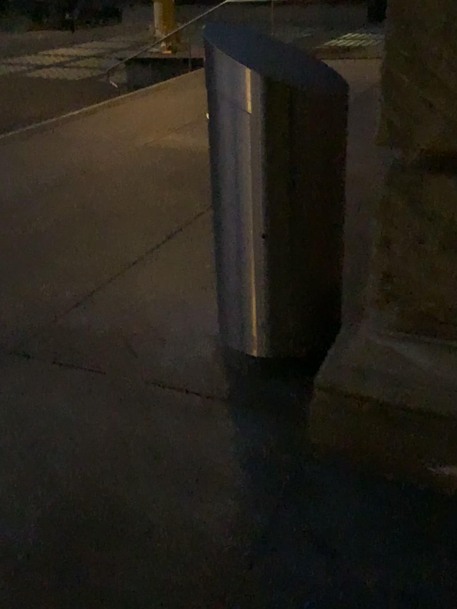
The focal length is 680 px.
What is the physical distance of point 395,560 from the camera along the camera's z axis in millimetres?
1839

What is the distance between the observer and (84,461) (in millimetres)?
2212

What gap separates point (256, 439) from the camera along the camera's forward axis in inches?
90.3

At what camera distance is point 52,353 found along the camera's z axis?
2825 mm

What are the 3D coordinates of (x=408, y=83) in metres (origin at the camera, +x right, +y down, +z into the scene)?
(0.47, -0.58, 1.75)

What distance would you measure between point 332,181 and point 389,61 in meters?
0.65

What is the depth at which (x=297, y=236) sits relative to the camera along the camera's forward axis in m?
2.41

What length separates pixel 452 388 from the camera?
2.00 m

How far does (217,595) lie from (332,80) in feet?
5.35

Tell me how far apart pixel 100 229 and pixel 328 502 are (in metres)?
2.53

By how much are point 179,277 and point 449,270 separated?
1765mm

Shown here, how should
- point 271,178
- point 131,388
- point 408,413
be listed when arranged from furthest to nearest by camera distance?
point 131,388 > point 271,178 > point 408,413

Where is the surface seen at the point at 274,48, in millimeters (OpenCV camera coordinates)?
(160, -879, 2283)

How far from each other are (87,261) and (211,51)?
170 cm

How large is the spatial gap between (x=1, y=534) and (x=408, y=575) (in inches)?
44.0

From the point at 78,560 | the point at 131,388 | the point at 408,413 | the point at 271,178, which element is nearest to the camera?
the point at 78,560

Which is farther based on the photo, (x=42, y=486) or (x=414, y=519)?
(x=42, y=486)

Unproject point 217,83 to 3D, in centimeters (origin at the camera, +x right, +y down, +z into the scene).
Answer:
(-4, -75, 225)

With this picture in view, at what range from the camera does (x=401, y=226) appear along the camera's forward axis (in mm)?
1926

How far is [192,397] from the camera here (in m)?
2.51

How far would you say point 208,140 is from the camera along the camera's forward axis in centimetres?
234

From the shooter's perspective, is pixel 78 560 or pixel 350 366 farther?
pixel 350 366
